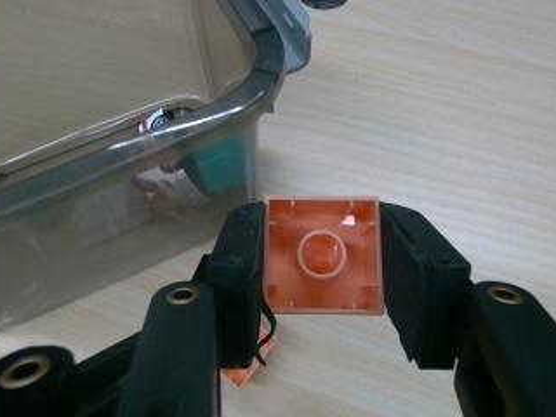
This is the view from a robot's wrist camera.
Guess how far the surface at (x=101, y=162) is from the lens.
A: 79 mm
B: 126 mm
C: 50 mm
B
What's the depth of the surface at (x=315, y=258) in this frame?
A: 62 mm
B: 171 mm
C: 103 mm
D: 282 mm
C
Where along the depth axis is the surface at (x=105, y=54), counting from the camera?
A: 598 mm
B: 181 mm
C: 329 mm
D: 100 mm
C
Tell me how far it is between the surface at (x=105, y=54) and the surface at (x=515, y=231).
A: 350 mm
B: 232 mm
A
